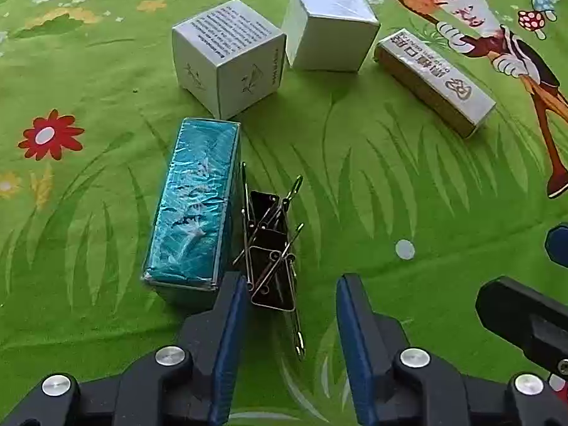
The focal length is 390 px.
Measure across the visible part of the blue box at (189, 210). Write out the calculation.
Actual size ~ 2.8 cm
Opposite edges: (159, 203), (232, 220)
Apparent size = sqrt((232 - 159)**2 + (220 - 203)**2) = 75 px
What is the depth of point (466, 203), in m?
0.192
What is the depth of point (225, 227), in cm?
13.6
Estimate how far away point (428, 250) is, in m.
0.175
